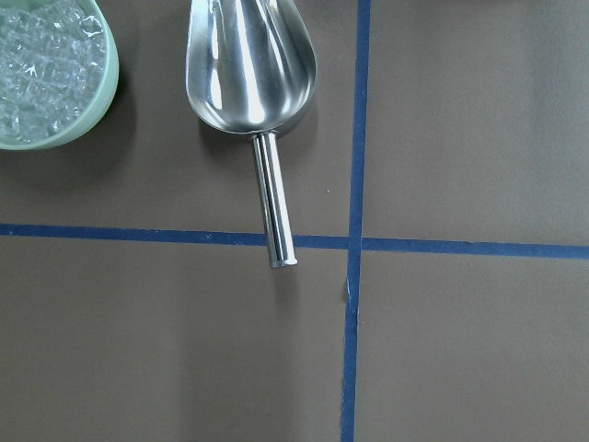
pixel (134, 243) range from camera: 14 inches
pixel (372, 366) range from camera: 13 inches
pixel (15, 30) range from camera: 13 inches
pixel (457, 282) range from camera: 13 inches
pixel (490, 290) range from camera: 13 inches
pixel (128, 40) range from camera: 14 inches
